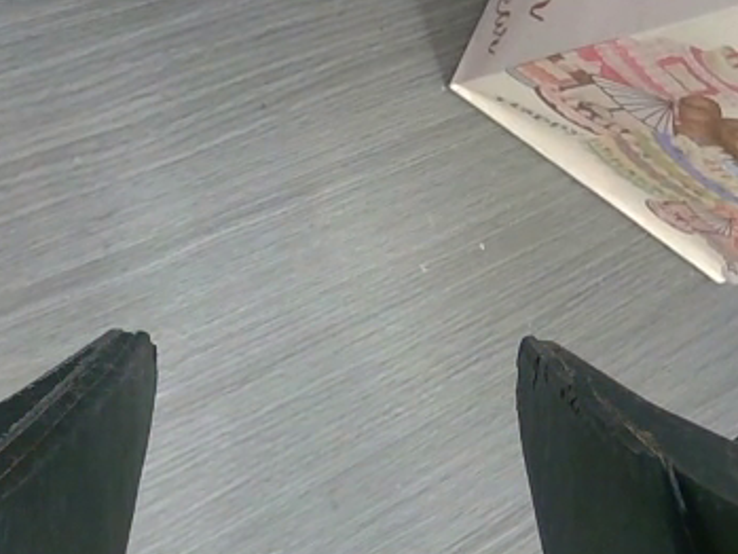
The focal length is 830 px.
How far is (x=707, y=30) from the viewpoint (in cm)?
26.5

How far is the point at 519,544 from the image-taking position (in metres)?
0.43

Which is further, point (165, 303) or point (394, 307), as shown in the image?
point (394, 307)

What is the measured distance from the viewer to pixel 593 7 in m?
0.31

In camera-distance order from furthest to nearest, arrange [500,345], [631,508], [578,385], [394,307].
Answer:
1. [500,345]
2. [394,307]
3. [578,385]
4. [631,508]

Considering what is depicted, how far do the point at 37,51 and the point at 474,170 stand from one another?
0.20m

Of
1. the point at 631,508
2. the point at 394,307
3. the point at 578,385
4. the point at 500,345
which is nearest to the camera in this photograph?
the point at 631,508

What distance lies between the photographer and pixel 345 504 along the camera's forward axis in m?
0.38

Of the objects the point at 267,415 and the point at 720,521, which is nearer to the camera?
the point at 720,521

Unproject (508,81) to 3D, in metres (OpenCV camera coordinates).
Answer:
(0.061, -0.085, 0.360)

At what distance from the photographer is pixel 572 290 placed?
1.427 feet

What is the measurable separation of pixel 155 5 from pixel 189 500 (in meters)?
0.20

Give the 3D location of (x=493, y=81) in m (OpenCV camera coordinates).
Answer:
(0.055, -0.087, 0.366)

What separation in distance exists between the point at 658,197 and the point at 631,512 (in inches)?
13.91

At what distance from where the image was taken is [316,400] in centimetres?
37.2

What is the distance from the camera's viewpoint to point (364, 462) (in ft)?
1.26

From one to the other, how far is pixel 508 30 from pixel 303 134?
100mm

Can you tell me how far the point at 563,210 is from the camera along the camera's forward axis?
42.9 centimetres

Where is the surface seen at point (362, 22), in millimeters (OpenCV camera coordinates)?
(-3, -114, 369)

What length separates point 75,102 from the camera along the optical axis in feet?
1.04

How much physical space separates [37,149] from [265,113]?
94 mm

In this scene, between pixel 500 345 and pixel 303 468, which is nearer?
pixel 303 468

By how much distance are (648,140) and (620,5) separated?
0.272 feet
